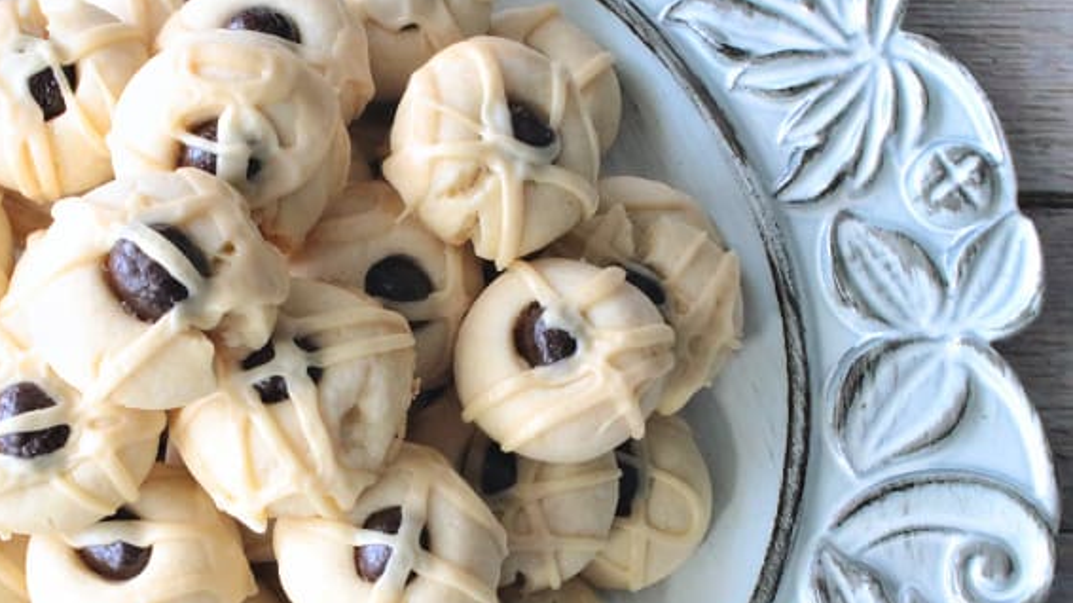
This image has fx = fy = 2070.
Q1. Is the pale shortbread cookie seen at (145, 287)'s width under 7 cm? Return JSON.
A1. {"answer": true}

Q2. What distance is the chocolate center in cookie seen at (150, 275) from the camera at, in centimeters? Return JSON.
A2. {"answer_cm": 31.0}

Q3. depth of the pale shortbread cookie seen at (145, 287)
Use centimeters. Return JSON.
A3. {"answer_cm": 31.1}

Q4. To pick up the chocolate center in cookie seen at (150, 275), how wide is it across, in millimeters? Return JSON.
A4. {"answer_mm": 15}

